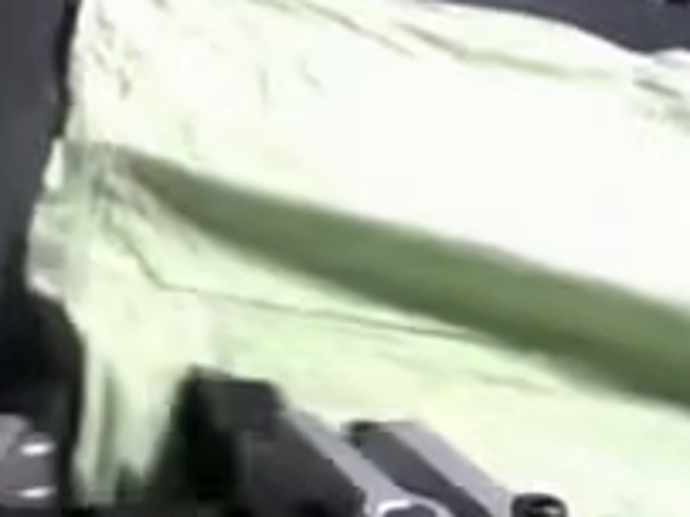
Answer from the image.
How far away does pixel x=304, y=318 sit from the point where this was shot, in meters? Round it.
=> 0.29 m.
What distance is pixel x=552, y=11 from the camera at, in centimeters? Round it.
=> 57 cm.
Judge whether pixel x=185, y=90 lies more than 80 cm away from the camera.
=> No.
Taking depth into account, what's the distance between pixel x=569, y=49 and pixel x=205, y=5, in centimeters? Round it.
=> 16 cm.
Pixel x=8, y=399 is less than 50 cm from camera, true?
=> Yes.
